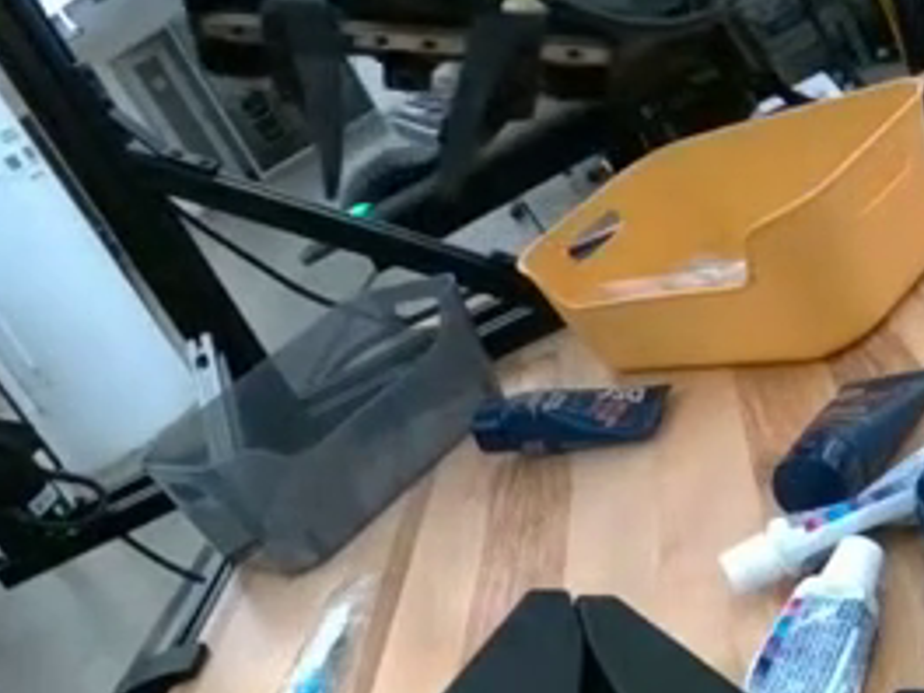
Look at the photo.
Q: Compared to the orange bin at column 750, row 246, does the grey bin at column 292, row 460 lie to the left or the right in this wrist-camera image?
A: Left
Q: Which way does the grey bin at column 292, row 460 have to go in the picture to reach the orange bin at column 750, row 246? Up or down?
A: Up
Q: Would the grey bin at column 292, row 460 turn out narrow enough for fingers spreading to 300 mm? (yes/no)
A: Yes
